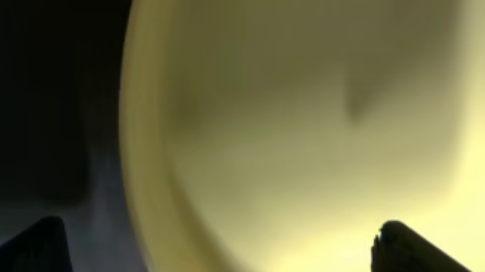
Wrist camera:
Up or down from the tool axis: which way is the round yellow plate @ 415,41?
up
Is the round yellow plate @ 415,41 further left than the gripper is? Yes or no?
no
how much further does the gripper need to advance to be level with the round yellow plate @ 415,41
1.5 inches
